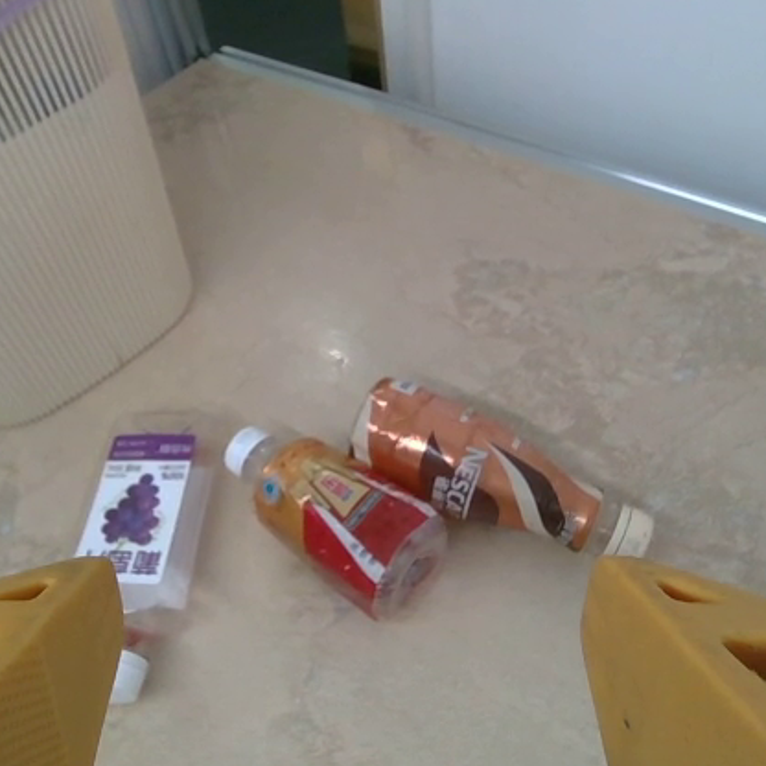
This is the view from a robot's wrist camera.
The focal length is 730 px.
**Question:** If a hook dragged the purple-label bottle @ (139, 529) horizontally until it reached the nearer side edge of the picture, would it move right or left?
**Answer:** Left

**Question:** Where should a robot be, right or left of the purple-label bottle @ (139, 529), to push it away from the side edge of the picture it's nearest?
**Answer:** Left

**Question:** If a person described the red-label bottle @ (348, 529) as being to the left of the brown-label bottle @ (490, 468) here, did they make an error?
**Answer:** No

